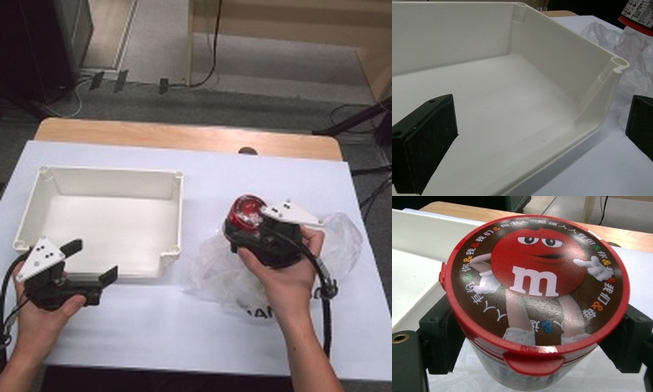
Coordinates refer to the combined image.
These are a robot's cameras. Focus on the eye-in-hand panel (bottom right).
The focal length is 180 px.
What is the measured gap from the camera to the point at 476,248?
0.259 ft

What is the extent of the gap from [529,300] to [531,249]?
0.027 meters

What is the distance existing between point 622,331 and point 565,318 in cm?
3.1

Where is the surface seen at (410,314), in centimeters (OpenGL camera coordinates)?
(-10.0, -1.8, -15.6)

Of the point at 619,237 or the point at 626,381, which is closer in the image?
the point at 626,381

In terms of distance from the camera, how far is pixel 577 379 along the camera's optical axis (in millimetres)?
185

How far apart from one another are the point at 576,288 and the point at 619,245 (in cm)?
35.7

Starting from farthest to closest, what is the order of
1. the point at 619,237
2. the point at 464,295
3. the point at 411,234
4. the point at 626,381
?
the point at 619,237, the point at 411,234, the point at 626,381, the point at 464,295

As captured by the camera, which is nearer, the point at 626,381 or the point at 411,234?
the point at 626,381

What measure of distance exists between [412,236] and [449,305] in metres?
0.313

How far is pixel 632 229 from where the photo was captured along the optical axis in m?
1.587

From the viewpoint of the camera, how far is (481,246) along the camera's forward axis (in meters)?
0.080

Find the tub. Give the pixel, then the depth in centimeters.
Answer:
(537, 273), 7.2 centimeters

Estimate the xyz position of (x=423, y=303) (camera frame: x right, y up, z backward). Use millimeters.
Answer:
(-93, -9, -166)

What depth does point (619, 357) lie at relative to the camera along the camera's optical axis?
0.077 m

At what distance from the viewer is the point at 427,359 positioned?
6.8 cm

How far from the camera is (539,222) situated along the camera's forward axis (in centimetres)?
9.2

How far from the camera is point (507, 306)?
63mm
